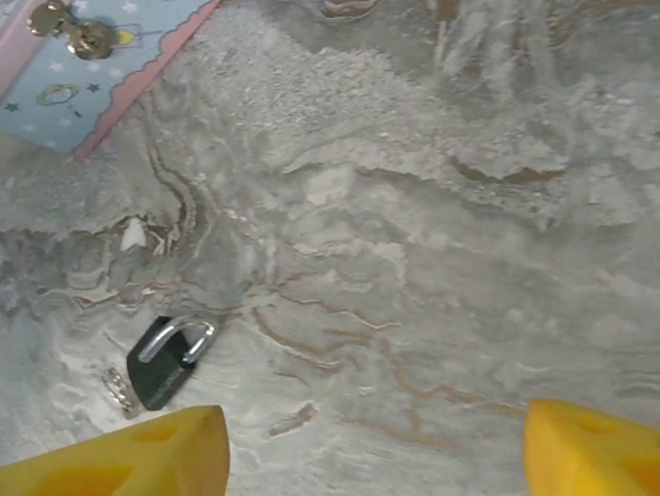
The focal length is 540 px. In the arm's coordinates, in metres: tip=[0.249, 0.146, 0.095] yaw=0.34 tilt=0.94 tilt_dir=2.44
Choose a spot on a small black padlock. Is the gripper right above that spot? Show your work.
Small black padlock: at (162, 362)
Spot straight below the gripper: (533, 419)
Error right in the picture ≈ -0.160 m
Error up in the picture ≈ 0.026 m
Picture right, in the arm's axes = (cos(yaw), sin(yaw)) = (cos(0.34), sin(0.34)) = (0.943, 0.333)
Picture up, in the arm's axes = (-sin(yaw), cos(yaw)) = (-0.333, 0.943)
Move = error right · picture right + error up · picture up = -0.160 · (0.943, 0.333) + 0.026 · (-0.333, 0.943) = (-0.160, -0.029) m
New position = tip + move = (0.249, 0.146) + (-0.160, -0.029) = (0.089, 0.117) m
Length of the move = √((-0.160)² + (-0.029)²) = 0.163 m
Lined up (within 0.02 m)? 0.163 ≥ 0.02, so no
